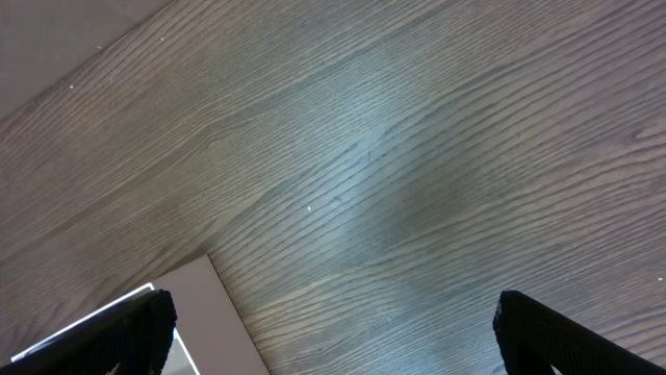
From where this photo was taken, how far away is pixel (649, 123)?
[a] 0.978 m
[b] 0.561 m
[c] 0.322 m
[c]
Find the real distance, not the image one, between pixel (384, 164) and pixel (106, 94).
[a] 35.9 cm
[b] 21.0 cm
[a]
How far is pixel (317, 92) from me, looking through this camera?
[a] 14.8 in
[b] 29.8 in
[a]
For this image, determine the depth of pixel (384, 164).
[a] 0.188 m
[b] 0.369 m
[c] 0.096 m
[b]
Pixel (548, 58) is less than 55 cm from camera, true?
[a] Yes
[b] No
[a]
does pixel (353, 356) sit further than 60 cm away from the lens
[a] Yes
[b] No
[b]
